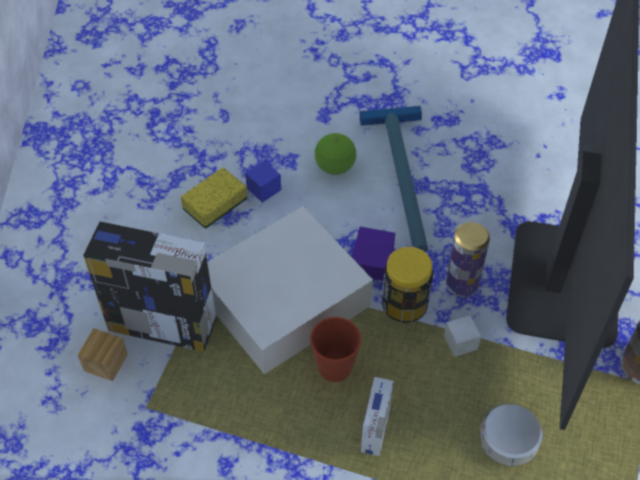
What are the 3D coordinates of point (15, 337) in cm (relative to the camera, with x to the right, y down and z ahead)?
(-46.9, 15.0, 151.5)

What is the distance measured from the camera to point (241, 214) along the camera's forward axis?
165.8cm

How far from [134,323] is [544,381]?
620 millimetres

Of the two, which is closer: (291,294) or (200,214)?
(291,294)

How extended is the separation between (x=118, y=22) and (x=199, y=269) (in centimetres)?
77.5

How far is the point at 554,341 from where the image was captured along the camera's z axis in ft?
4.96

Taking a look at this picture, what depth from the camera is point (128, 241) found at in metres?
1.37

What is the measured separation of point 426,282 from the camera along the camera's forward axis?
4.792ft

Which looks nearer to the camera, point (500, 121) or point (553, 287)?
point (553, 287)

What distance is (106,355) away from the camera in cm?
144.0

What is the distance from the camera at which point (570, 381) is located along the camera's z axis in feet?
4.31

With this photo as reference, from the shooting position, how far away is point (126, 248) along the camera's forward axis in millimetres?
1365

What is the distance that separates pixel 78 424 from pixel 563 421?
68.6 centimetres

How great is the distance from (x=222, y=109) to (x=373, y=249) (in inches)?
17.12

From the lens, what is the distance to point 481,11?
1.97 meters

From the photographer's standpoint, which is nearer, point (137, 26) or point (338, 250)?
point (338, 250)

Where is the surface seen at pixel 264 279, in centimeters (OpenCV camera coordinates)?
(-8.4, 6.0, 149.1)
